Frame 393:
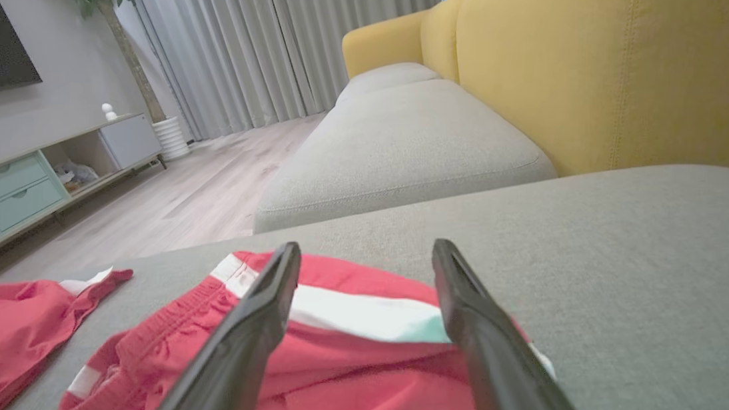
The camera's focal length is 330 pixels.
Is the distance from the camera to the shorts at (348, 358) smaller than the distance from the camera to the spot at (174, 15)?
yes

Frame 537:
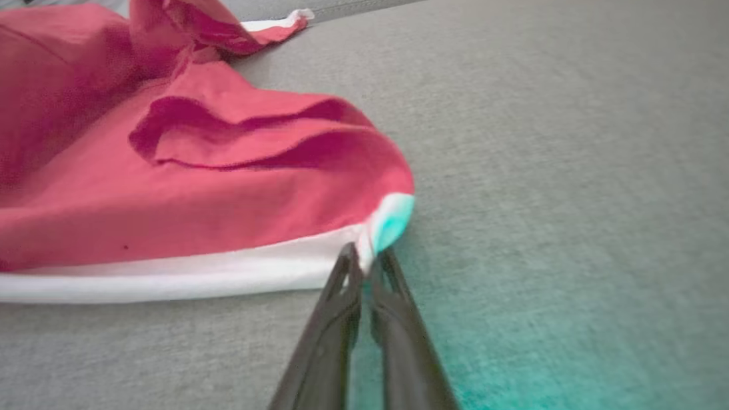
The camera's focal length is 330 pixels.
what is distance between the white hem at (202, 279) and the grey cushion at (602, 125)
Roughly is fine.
approximately 16 cm

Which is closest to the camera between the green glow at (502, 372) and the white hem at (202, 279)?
the green glow

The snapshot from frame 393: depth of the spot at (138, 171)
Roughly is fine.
approximately 300 cm

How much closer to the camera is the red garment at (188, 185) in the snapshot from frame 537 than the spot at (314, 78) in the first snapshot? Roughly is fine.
340 cm

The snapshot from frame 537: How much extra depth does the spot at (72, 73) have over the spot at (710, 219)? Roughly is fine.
approximately 7 cm

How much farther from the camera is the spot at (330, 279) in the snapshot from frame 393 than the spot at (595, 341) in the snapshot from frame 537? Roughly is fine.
11 cm

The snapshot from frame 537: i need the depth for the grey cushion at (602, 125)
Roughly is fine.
approximately 14 cm

